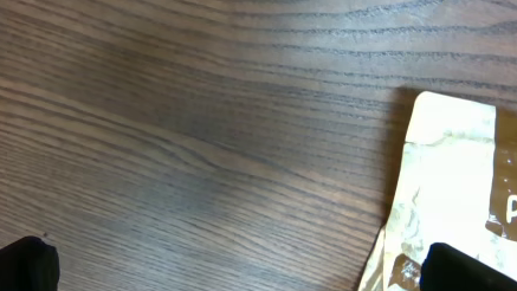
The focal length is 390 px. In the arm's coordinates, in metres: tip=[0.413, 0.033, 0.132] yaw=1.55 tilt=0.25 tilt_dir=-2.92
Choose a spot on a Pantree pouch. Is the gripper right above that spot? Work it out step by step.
Pantree pouch: pixel (501, 194)
Where the gripper would land: (248, 131)
Offset right in the image: about 0.127 m
Offset up in the image: about -0.020 m
Image right, in the arm's axes = (cos(yaw), sin(yaw)) = (cos(1.55), sin(1.55)) = (0.021, 1.000)
Image up, in the arm's axes = (-sin(yaw), cos(yaw)) = (-1.000, 0.021)
Move = offset right * image right + offset up * image up = 0.127 * (0.021, 1.000) + (-0.020) * (-1.000, 0.021) = (0.023, 0.127) m
New position = tip + move = (0.413, 0.033) + (0.023, 0.127) = (0.436, 0.160) m
Length of the move = sqrt(0.023^2 + 0.127^2) = 0.129 m
Lined up (within 0.02 m)? 0.129 >= 0.02, so no
